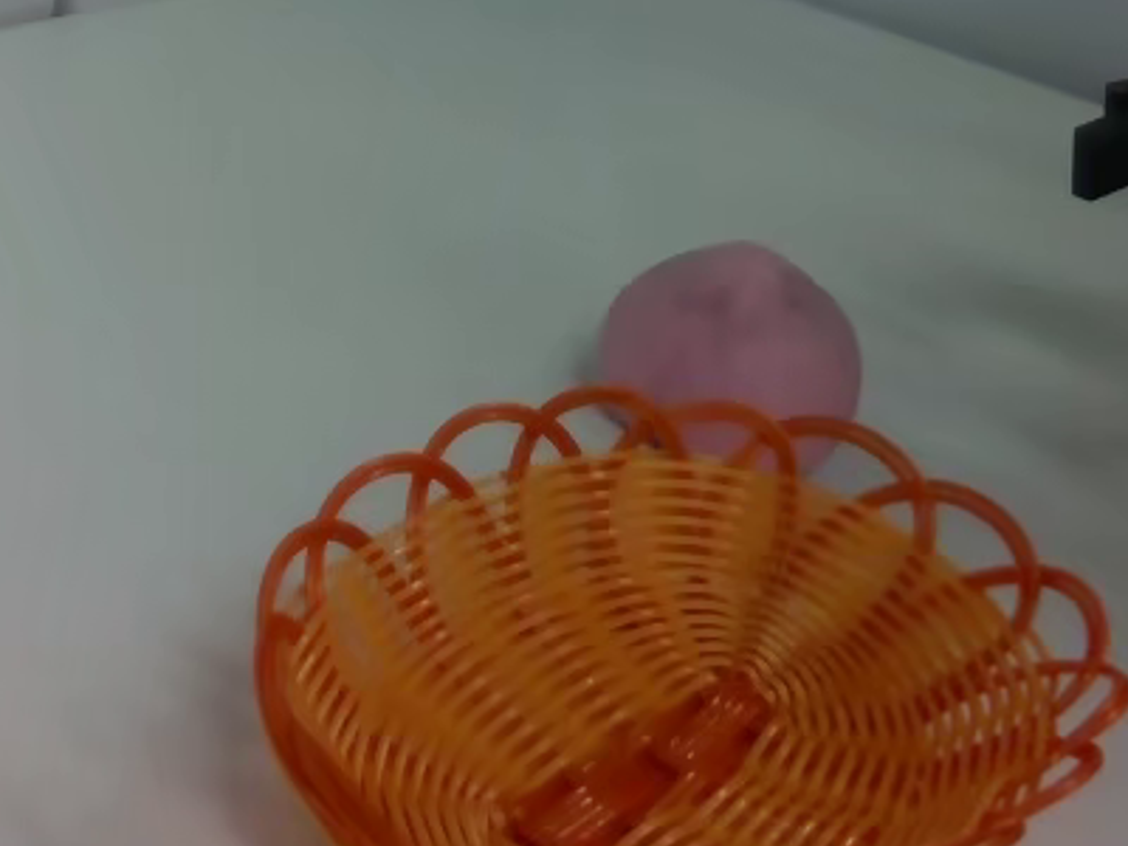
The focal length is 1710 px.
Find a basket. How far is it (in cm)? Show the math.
Location: (630, 678)
Edge pixels: (258, 652), (1106, 652)
Apparent span = 1106 - 258 = 848 px
Actual span ≈ 15.0 cm
Depth = focal length · actual span / apparent span = 1710 · 15.0 / 848 = 30.2 cm
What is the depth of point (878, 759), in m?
0.312
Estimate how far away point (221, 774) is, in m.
0.293
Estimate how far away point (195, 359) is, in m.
0.416
